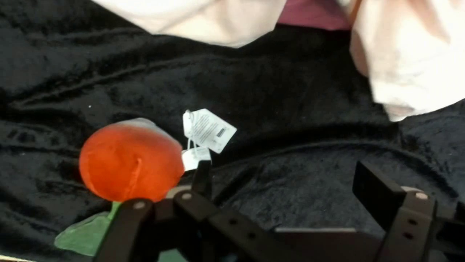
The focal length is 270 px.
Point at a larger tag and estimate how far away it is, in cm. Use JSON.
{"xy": [209, 130], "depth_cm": 27.3}
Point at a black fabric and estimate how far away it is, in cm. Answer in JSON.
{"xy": [94, 74], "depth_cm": 23.9}
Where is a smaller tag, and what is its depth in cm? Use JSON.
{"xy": [191, 157], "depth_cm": 25.6}
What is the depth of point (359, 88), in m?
0.281
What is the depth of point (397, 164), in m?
0.324
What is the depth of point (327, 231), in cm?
9.6
